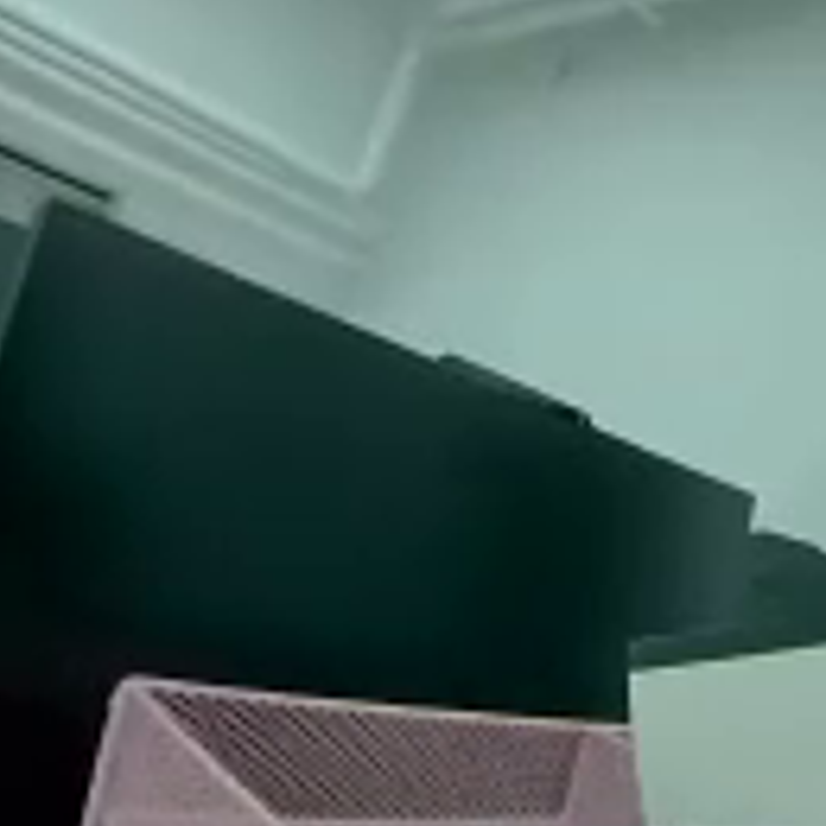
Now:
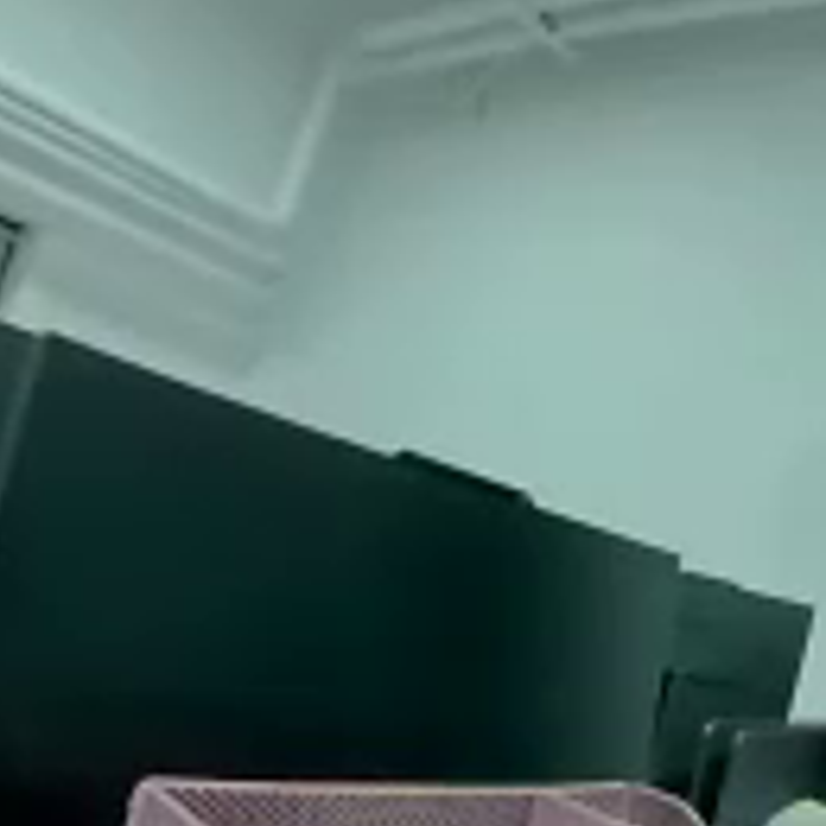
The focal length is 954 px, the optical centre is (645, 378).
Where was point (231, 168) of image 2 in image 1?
[316, 135]
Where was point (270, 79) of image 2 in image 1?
[353, 46]
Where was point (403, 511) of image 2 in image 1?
[447, 421]
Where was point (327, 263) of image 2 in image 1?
[413, 231]
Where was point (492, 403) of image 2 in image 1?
[573, 368]
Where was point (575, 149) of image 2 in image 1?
[658, 113]
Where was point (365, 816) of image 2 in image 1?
[381, 742]
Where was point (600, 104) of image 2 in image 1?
[683, 67]
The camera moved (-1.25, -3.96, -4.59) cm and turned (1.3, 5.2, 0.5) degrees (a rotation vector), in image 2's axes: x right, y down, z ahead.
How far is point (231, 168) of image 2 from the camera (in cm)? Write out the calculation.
In image 1: (316, 135)
Lens distortion: too large to triangulate
Depth by eye ≈ 334.3 cm
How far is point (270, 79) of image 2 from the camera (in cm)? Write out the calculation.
In image 1: (353, 46)
Lens distortion: too large to triangulate
Depth by eye ≈ 343.5 cm
